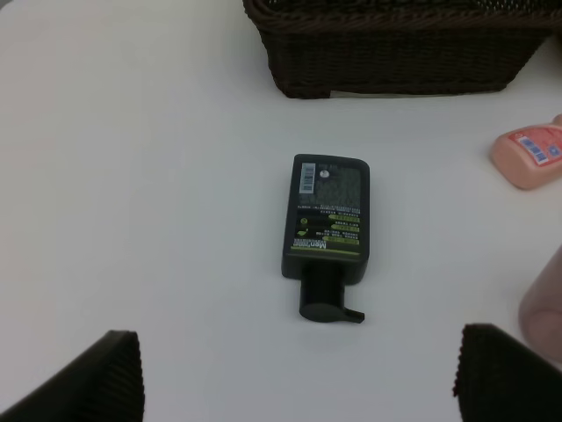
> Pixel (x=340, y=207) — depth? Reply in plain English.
Seen from the camera, pixel (x=340, y=207) lies at a depth of 41.1 centimeters.
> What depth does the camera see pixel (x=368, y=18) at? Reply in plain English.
The camera depth at pixel (x=368, y=18) is 43.0 centimeters.
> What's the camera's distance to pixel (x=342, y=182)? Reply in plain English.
Pixel (x=342, y=182) is at a depth of 42.6 centimeters.
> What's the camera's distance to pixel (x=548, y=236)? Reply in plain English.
Seen from the camera, pixel (x=548, y=236) lies at a depth of 44.4 centimeters.
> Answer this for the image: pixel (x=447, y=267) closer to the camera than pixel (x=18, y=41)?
Yes.
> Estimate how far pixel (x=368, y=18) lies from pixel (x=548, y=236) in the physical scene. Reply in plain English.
Going straight from pixel (x=548, y=236) to pixel (x=368, y=18) covers 23.1 centimeters.
